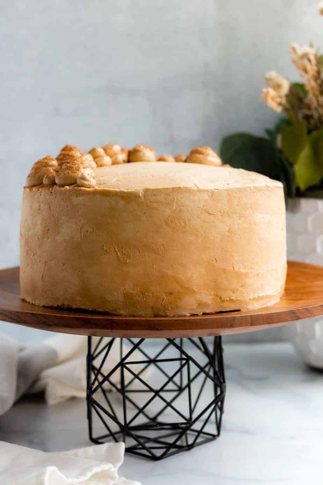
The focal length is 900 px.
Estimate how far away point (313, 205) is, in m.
0.933
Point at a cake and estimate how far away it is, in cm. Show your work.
Position in the image: (150, 232)
Edge pixels: (22, 225), (284, 240)
Size in the image = √((284 - 22)² + (240 - 225)²) = 262 px
True size ≈ 19.4 cm
Distance from the camera = focal length × true size / size in the image = 900 × 19.4 / 262 = 66.6 cm
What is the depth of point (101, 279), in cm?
65.5
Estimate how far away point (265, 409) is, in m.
0.841
